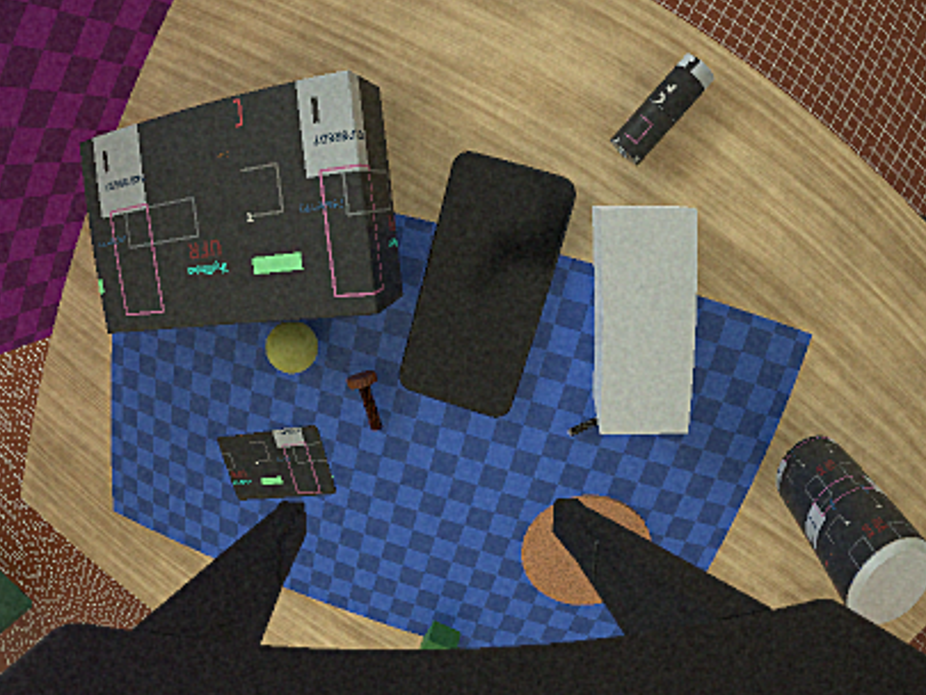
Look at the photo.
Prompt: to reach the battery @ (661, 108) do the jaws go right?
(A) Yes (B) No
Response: (A) Yes

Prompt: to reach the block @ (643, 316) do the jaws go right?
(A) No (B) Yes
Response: (B) Yes

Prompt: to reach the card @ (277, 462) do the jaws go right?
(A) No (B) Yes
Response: (A) No

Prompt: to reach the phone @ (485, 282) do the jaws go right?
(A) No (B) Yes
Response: (B) Yes

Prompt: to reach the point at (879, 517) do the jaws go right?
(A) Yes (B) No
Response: (A) Yes

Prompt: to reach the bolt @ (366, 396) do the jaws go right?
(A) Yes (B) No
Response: (B) No

